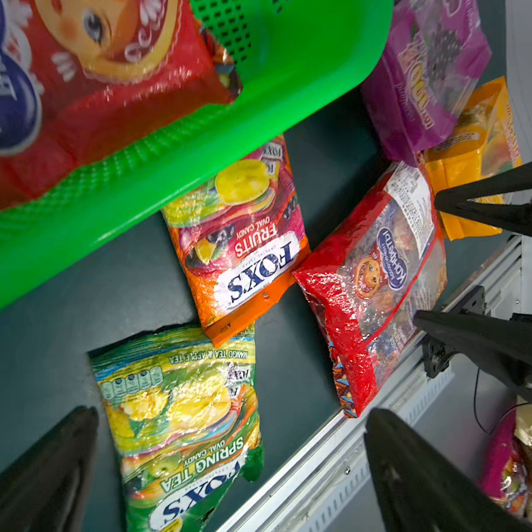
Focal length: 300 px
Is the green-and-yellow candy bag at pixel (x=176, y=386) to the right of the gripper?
No
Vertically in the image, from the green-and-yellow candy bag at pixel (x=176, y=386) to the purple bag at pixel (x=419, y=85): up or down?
Up
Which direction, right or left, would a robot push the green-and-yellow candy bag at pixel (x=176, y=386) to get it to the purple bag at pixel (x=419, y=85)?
Right
